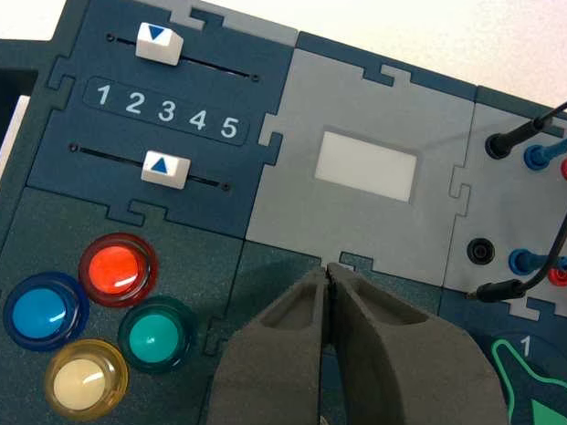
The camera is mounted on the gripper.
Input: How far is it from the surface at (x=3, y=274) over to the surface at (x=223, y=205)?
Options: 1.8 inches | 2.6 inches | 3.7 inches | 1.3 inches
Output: 3.7 inches
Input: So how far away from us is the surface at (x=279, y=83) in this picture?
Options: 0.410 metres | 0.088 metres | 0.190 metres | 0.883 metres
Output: 0.190 metres
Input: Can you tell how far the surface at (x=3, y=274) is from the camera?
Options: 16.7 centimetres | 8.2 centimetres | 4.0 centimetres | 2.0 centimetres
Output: 16.7 centimetres
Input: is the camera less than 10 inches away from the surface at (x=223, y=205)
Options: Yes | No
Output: Yes
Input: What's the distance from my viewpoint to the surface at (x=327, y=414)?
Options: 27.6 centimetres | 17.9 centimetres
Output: 17.9 centimetres
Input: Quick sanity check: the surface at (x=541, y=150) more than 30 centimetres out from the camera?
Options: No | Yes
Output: No
